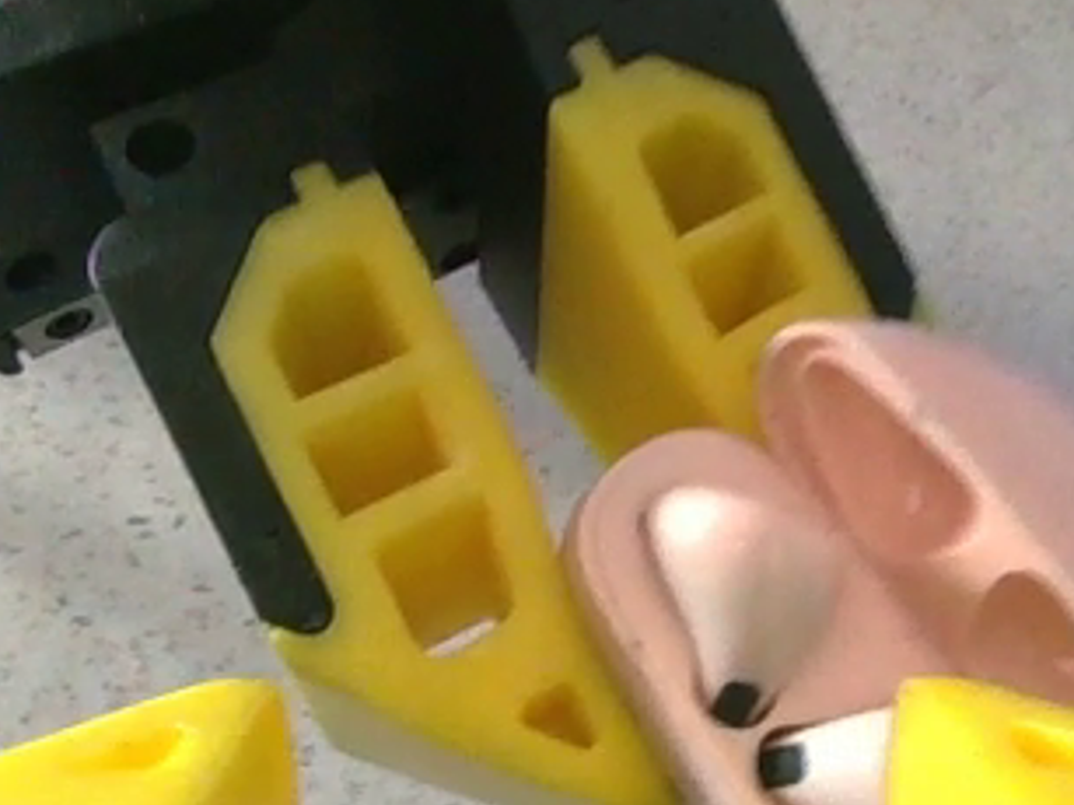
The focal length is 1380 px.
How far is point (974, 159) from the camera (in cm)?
50.9
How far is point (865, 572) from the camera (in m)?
0.111
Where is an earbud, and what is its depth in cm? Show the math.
Location: (753, 575)
Edge pixels: (723, 490), (789, 678)
Size in the image = √((789 − 723)² + (678 − 490)²) = 199 px
True size ≈ 1.6 cm
Depth = focal length × true size / size in the image = 1380 × 1.6 / 199 = 11.1 cm
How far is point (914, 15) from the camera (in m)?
0.564
